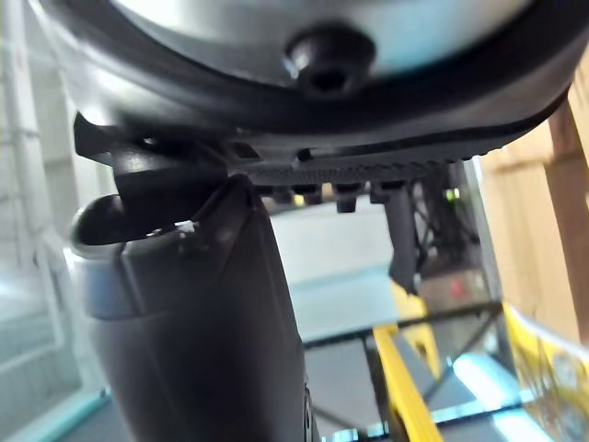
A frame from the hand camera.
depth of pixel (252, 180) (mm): 94
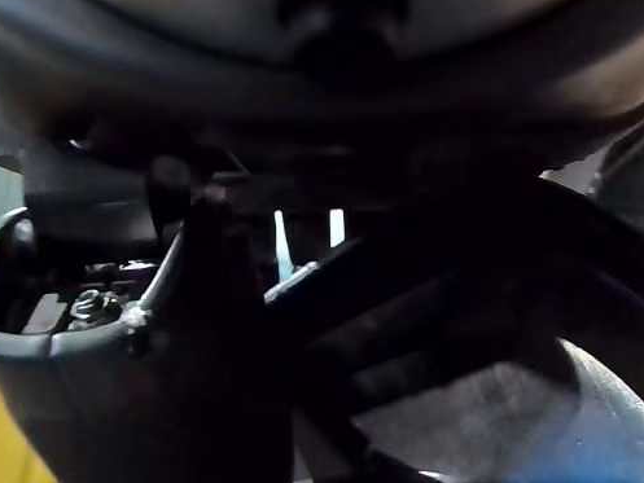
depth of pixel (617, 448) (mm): 91
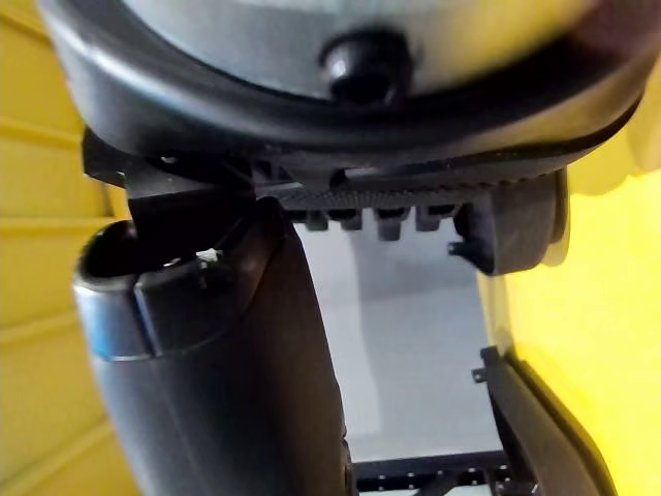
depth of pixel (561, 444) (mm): 197
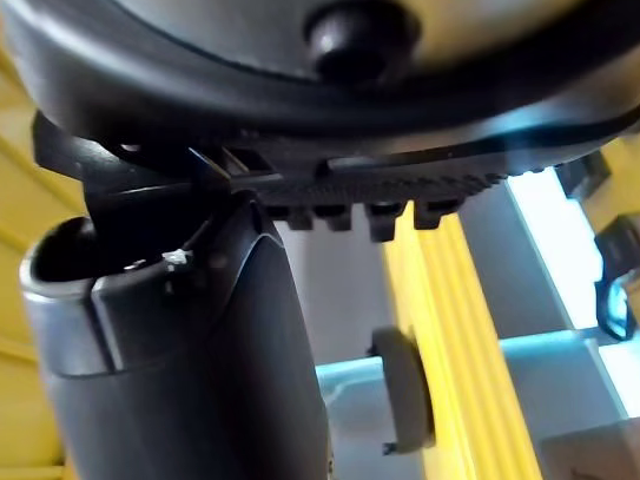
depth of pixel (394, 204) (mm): 102
